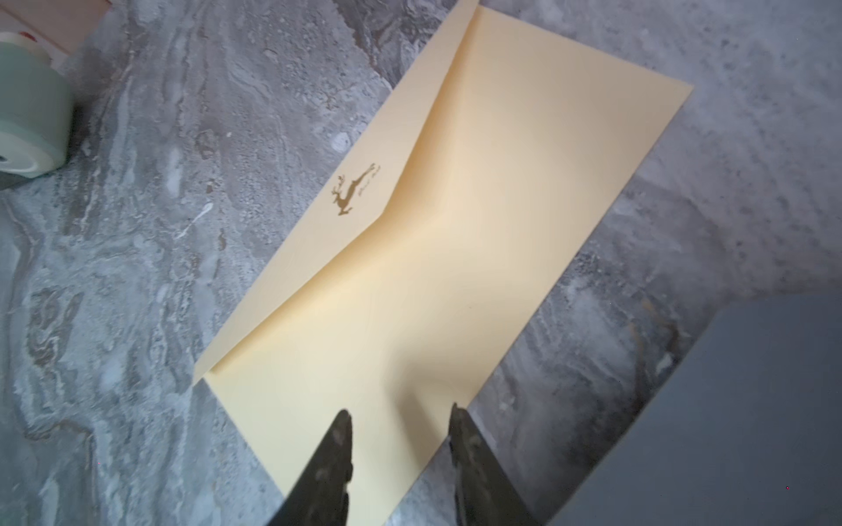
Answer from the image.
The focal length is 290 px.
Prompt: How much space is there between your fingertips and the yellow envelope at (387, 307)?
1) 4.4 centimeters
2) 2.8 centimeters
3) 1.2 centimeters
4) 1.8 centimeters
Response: 1

